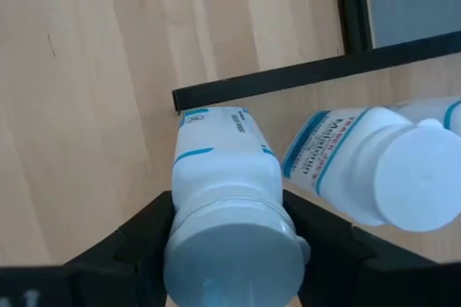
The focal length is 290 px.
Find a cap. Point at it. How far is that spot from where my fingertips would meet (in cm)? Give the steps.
Where the fingertips would meet: at (226, 206), depth: about 10.9 cm
Cap: at (235, 267), depth: about 7.3 cm
Ahead = object depth - fingertip depth = 7.3 - 10.9 = -3.6 cm
Right of the fingertips: about -0.1 cm
Down from the fingertips: about 1.0 cm
Total distance = sqrt(ahead^2 + right^2 + down^2) = sqrt((-3.6)^2 + (-0.1)^2 + 1.0^2) = 3.7 cm
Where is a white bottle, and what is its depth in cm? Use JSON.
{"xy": [386, 166], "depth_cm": 10.4}
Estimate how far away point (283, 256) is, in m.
0.073
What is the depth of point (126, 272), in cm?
5.5
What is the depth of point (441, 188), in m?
0.104
